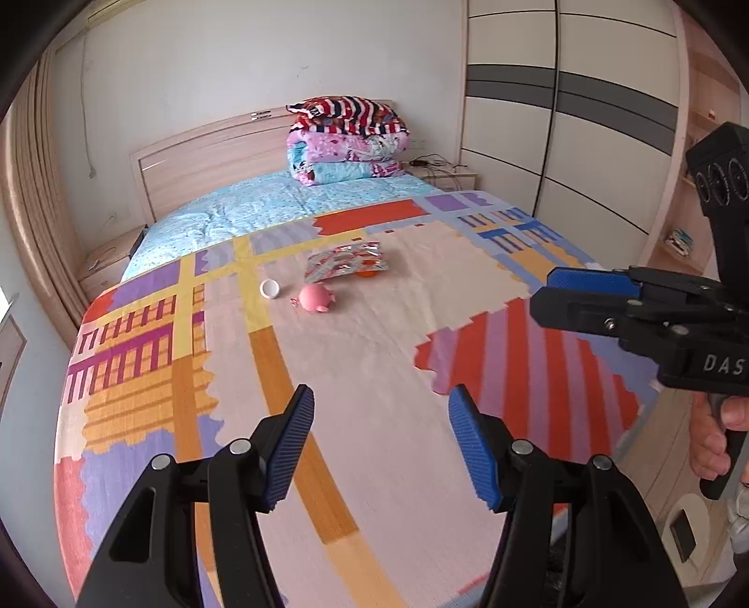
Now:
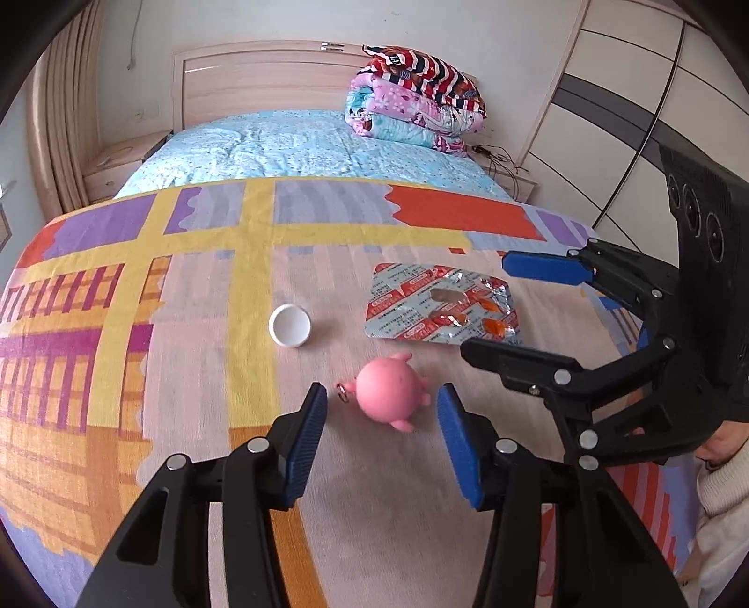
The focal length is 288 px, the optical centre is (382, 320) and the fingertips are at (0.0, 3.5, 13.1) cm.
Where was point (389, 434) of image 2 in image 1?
[319, 315]
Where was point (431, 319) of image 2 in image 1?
[334, 268]
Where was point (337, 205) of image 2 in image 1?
[285, 238]
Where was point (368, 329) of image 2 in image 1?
[306, 281]
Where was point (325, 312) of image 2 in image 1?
[286, 283]
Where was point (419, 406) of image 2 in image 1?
[330, 301]
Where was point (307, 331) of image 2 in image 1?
[277, 288]
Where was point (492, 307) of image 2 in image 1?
[367, 255]
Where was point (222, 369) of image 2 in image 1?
[243, 314]
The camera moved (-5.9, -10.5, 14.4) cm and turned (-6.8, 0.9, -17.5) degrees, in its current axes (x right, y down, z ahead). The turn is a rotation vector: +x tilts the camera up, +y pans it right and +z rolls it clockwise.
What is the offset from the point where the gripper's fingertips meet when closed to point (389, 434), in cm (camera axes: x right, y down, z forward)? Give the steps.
Match in image 1: (319, 315)
Lens distortion: small
Without the rotation = (319, 315) rotated by (6.8, -0.9, 17.5) degrees = (323, 261)
Disparity in y = 261 - 434 = -173 px
Pixels from centre = 261 - 320 = -59 px
Depth = (focal length * move down - pixels from centre * move ahead) / disparity = (288 * (-10.5) - (-59) * 14.4) / (-173) = (-3024 - (-849.6)) / (-173) = -2174.4 / (-173) = 12.6 cm
Right of the camera ≈ 0.3 cm
Down from the camera ≈ 5.2 cm
Offset = (right, down, depth) - fingertips = (0.3, 5.2, 12.6) - (0.0, 3.5, 13.1) = (0.3, 1.7, -0.5) cm
Between the fingers? maybe
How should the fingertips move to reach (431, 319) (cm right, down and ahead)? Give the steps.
Match in image 1: (334, 268)
Lens distortion: small
Without the rotation = (334, 268) rotated by (6.8, -0.9, 17.5) degrees = (352, 219)
Disparity in y = 219 - 319 = -100 px
Pixels from centre = 219 - 320 = -101 px
Depth = (focal length * move down - pixels from centre * move ahead) / disparity = (288 * (-10.5) - (-101) * 14.4) / (-100) = (-3024 - (-1454.4)) / (-100) = -1569.6 / (-100) = 15.7 cm
Right of the camera = (x - centre x) * depth / focal length = (431 - 382) * 15.7 / 288 = 2.7 cm
Down from the camera = (y - centre y) * depth / focal length = (319 - 320) * 15.7 / 288 = -0.1 cm
Offset = (right, down, depth) - fingertips = (2.7, -0.1, 15.7) - (0.0, 3.5, 13.1) = (2.7, -3.6, 2.6) cm
Between the fingers? no
